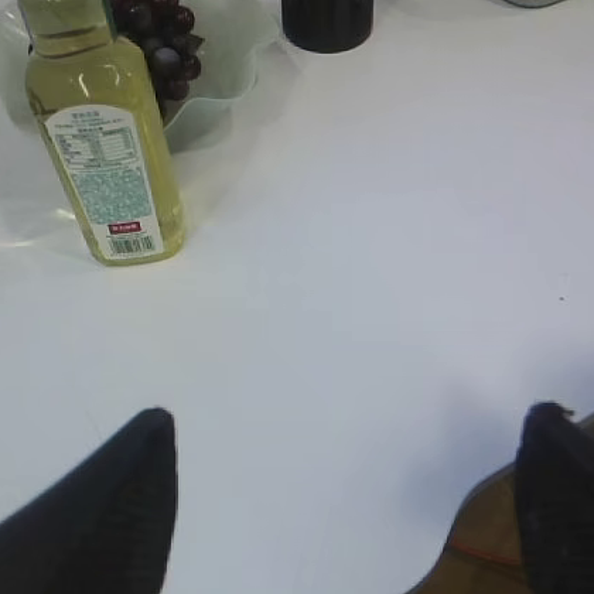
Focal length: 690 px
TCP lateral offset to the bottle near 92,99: Left by 12cm
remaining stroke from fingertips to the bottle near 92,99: 26cm
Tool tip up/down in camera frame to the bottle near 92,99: Up
